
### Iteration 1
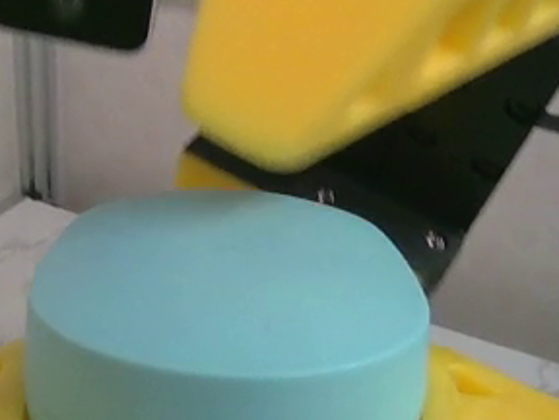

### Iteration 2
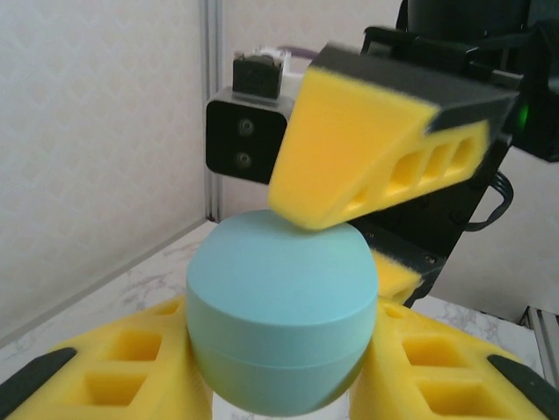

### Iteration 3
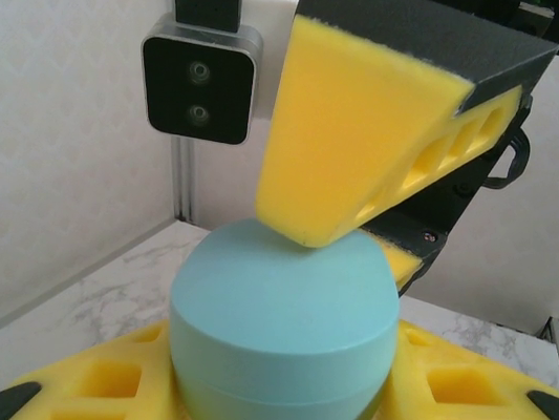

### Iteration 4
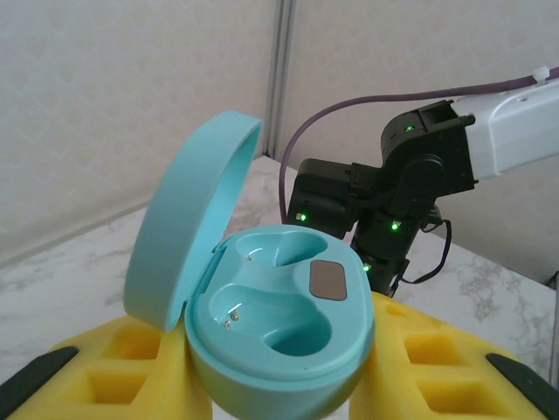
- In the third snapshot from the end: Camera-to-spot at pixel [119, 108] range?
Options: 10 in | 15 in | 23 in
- 23 in
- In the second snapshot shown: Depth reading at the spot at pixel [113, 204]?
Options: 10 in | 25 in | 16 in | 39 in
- 25 in
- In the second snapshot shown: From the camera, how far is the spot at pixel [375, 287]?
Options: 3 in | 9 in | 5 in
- 3 in
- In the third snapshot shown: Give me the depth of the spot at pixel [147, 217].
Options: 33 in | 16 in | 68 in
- 33 in
